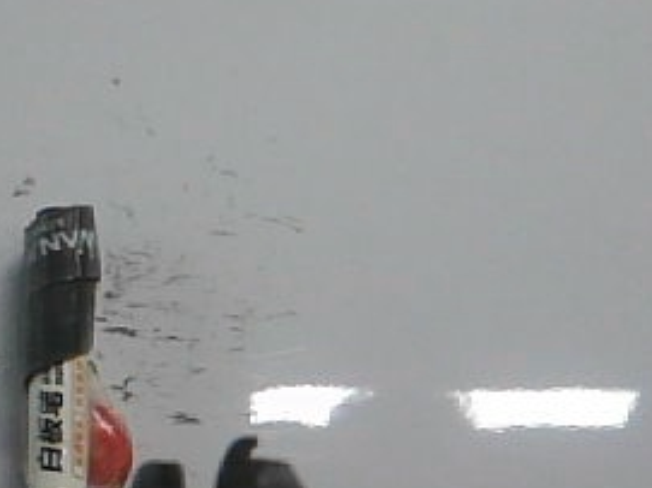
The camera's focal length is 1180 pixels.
The point at 270,320 is how far from the camera? 33.5 cm.
Would you say the point at 345,352 lies more than 60 cm from where the camera is? Nope.
So how far away from us is the point at 431,186 in this picture? 35.0 cm.
Is the gap between the camera and the point at 210,299 smaller than 20 cm? Nope.
How far back from the lens is the point at 496,361? 34.3 cm.
What's the camera depth reading for the point at 431,121? 35.4 cm.
